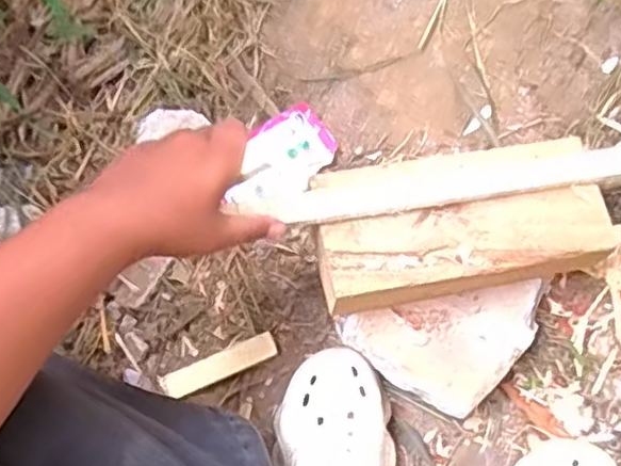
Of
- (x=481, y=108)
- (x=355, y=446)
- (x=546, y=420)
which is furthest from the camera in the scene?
(x=481, y=108)

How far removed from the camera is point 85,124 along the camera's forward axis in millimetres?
754

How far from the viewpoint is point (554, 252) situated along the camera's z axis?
0.605 meters

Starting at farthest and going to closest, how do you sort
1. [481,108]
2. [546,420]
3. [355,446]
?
[481,108] > [546,420] > [355,446]

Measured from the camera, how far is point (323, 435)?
615mm

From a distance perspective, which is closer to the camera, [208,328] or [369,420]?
[369,420]

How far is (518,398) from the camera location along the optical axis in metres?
0.694

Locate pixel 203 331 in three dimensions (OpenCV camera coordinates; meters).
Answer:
(-0.109, 0.101, 0.709)

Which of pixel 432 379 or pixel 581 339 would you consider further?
pixel 581 339

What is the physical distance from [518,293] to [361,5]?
0.390 m

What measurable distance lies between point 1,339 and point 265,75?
52.3 cm

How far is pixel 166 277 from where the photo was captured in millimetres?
718

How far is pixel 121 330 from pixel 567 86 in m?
0.567

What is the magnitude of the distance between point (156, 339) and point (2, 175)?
0.257 meters

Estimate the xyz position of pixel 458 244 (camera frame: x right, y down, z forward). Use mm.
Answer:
(130, 10, 601)

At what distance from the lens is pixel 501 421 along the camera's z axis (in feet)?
2.248

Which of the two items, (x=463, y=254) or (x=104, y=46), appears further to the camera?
(x=104, y=46)

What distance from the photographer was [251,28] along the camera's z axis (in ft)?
2.703

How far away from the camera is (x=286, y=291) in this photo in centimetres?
72.9

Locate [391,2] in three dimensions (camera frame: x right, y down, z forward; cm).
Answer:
(9.6, -27.1, 81.0)

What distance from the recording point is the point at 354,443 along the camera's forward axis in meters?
0.590

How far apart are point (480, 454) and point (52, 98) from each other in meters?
0.606

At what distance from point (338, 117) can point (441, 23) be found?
0.165m
